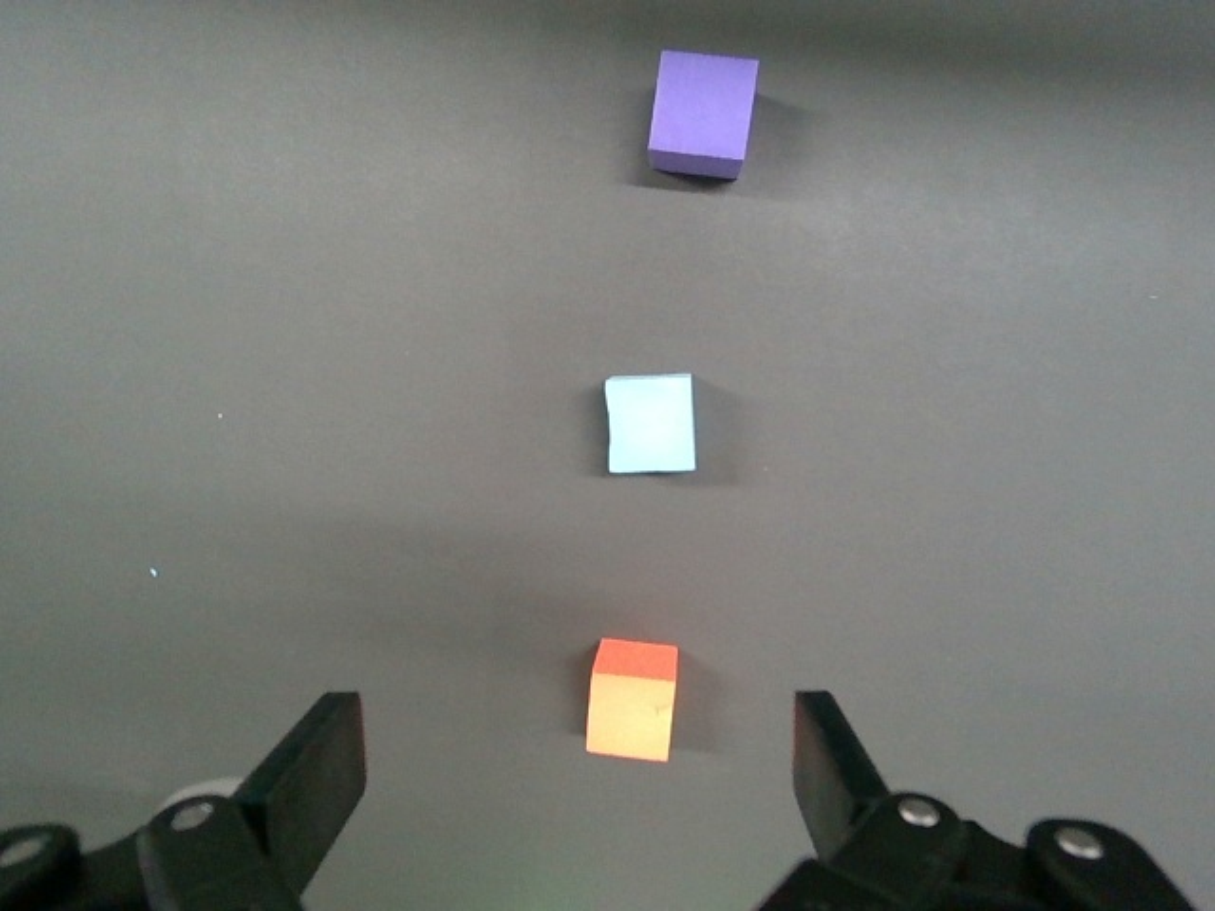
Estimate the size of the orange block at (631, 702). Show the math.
Physical size ≈ 8.2 cm
Edges: (626, 756), (638, 642)
Size in the image = sqrt((638 - 626)^2 + (756 - 642)^2) = 115 px
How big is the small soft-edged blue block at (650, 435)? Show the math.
Physical size ≈ 6.8 cm
Edges: (649, 377), (652, 471)
Size in the image = sqrt((652 - 649)^2 + (471 - 377)^2) = 94 px
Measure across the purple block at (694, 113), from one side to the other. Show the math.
Physical size ≈ 6.1 cm
Edges: (653, 108), (749, 120)
Size in the image = sqrt((749 - 653)^2 + (120 - 108)^2) = 97 px
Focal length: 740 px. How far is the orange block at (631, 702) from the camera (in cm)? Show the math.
Depth = focal length * physical size / size in the image = 740 * 8.2 / 115 = 52.8 cm
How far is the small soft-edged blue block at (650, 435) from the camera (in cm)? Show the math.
Depth = focal length * physical size / size in the image = 740 * 6.8 / 94 = 53.5 cm
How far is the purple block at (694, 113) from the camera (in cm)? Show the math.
Depth = focal length * physical size / size in the image = 740 * 6.1 / 97 = 46.5 cm
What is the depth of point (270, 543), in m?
0.595
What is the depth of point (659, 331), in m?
0.540
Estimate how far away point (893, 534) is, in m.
0.546
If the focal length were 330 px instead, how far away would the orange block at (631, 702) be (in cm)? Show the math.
Depth = focal length * physical size / size in the image = 330 * 8.2 / 115 = 23.5 cm
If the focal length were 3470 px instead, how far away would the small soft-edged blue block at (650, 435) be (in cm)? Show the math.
Depth = focal length * physical size / size in the image = 3470 * 6.8 / 94 = 251.0 cm
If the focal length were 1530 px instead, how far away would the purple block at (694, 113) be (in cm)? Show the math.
Depth = focal length * physical size / size in the image = 1530 * 6.1 / 97 = 96.2 cm
